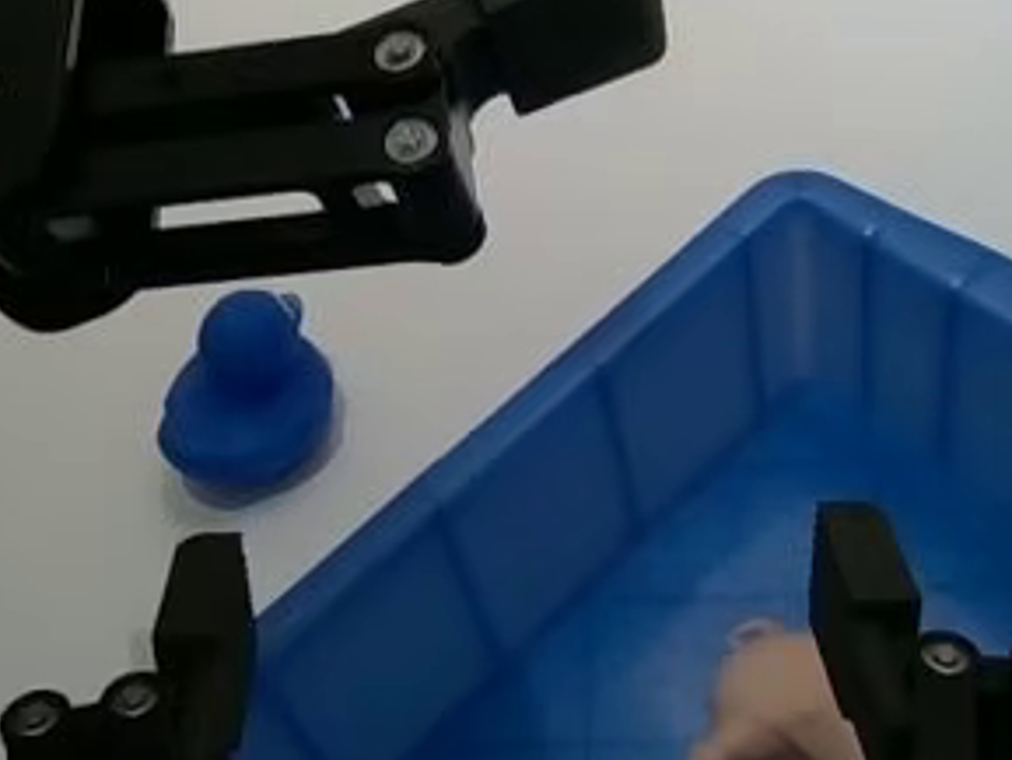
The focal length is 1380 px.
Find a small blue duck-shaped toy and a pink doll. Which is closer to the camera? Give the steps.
Small blue duck-shaped toy: at (243, 397), depth ≈ 36.9 cm
Pink doll: at (775, 712), depth ≈ 28.2 cm
Comparison: 28.2 < 36.9
Answer: pink doll
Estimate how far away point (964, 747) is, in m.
0.14
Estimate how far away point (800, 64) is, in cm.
45.5
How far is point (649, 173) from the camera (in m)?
0.44
